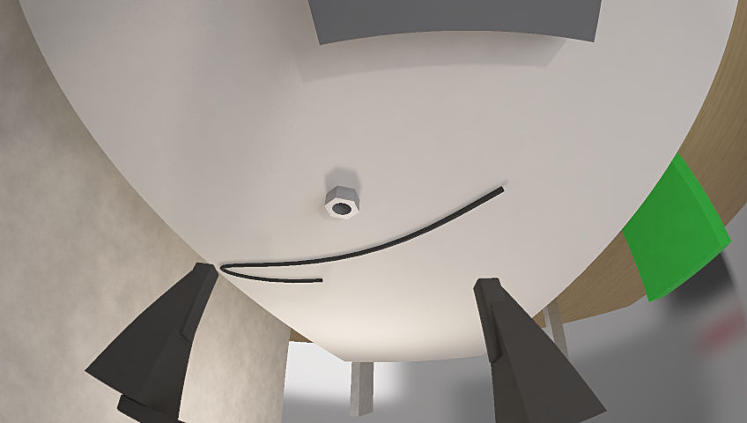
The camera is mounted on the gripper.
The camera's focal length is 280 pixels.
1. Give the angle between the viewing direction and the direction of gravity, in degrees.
52°
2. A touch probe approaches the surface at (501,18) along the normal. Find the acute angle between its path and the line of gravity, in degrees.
0°
